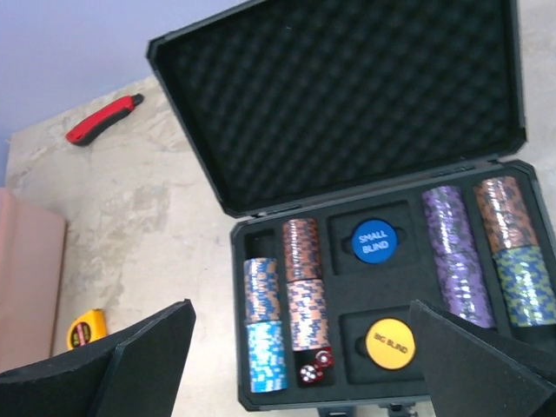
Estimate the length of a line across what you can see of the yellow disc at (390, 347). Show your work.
Physical size ≈ 4.9 cm
Edges: (390, 318), (390, 369)
Size in pixels = 369 - 318 = 51 px
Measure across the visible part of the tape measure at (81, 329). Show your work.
Physical size ≈ 5.8 cm
Edges: (67, 335), (104, 321)
Size in pixels = √((104 - 67)² + (335 - 321)²) = 40 px
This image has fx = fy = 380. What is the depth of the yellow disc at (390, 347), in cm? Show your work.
Distance from the camera = focal length · physical size / size in pixels = 380 · 4.9 / 51 = 36.5 cm
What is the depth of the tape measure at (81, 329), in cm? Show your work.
Distance from the camera = focal length · physical size / size in pixels = 380 · 5.8 / 40 = 55.1 cm
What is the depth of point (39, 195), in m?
0.683
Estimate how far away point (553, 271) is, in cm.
33.3
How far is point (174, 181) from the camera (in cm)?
58.0
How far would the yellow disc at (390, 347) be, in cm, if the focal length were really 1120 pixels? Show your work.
Distance from the camera = focal length · physical size / size in pixels = 1120 · 4.9 / 51 = 107.6 cm
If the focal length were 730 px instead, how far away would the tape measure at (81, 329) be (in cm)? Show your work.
Distance from the camera = focal length · physical size / size in pixels = 730 · 5.8 / 40 = 105.8 cm
